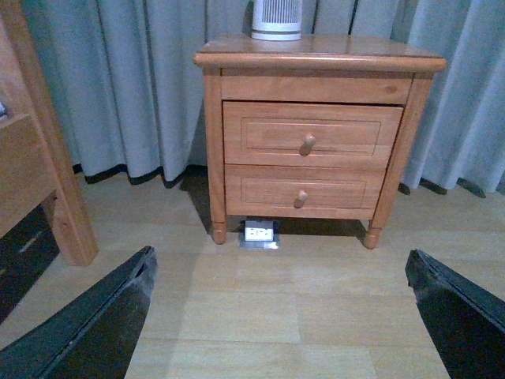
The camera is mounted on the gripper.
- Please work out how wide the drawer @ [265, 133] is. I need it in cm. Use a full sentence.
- The drawer @ [265, 133] is approximately 13.6 cm in width.
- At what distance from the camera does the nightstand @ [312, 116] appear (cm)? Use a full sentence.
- The distance between the lens and the nightstand @ [312, 116] is 64.7 cm.
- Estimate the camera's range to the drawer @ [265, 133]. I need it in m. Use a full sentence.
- The z-distance from the camera to the drawer @ [265, 133] is 0.673 m.
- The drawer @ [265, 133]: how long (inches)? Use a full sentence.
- The estimated length of the drawer @ [265, 133] is 14.2 in.
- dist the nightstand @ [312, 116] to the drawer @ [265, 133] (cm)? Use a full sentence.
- The estimated distance from the drawer @ [265, 133] to the nightstand @ [312, 116] is 10.4 cm.
